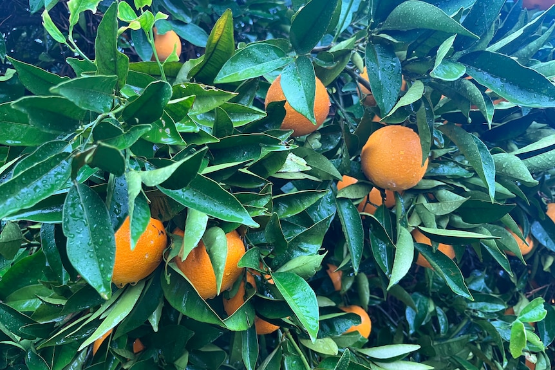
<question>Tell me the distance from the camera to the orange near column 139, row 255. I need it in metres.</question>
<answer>0.557</answer>
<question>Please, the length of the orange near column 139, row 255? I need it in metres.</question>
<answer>0.078</answer>
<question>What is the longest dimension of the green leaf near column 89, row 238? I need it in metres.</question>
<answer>0.099</answer>
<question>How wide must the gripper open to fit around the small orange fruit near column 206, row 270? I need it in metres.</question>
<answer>0.067</answer>
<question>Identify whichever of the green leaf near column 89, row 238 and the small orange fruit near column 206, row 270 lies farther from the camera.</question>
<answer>small orange fruit</answer>
